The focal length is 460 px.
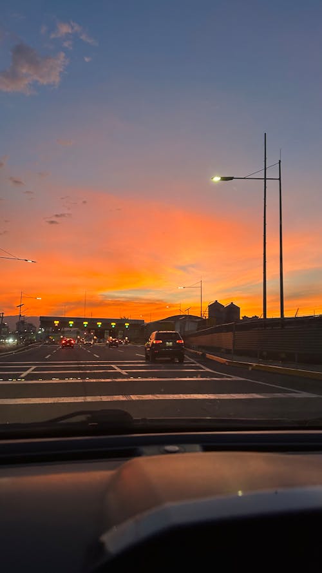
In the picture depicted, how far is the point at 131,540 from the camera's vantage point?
166 cm

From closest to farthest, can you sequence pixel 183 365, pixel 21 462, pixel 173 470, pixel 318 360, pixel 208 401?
pixel 173 470 < pixel 21 462 < pixel 208 401 < pixel 318 360 < pixel 183 365

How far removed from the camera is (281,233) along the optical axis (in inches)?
904

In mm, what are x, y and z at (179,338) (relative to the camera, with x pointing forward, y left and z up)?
(26016, -1083, -2975)

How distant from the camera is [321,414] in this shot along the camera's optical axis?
219 inches

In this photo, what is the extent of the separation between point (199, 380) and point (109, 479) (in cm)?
1284

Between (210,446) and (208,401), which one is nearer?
(210,446)

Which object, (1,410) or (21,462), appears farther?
(1,410)

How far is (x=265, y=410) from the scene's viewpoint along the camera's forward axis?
8297 millimetres

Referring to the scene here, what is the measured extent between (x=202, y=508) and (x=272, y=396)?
383 inches

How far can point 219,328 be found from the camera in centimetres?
3603

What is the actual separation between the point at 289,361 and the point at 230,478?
66.1 ft

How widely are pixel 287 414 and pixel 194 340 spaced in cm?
4221

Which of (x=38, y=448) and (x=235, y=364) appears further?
(x=235, y=364)

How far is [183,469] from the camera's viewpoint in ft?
8.39

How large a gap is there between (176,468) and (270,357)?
71.9ft

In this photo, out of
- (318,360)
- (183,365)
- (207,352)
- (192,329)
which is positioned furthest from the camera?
(192,329)

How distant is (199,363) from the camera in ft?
80.4

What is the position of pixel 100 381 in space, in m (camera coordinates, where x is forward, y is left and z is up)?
(14.77, 1.95, -3.06)

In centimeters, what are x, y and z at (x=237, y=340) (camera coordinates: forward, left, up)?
(2930, -494, -347)

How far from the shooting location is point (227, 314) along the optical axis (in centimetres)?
7675

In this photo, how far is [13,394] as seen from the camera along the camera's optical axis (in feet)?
37.8

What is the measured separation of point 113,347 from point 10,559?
5652cm
